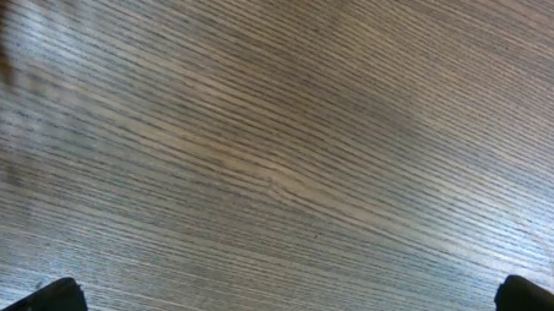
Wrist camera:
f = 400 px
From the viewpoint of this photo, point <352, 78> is 17.3 cm away.
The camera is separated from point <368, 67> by 17.4 cm.
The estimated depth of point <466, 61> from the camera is 18.0 cm.
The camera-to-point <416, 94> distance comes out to 17.9 cm.
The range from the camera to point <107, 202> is 16.5 cm.
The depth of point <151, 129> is 16.4 cm.
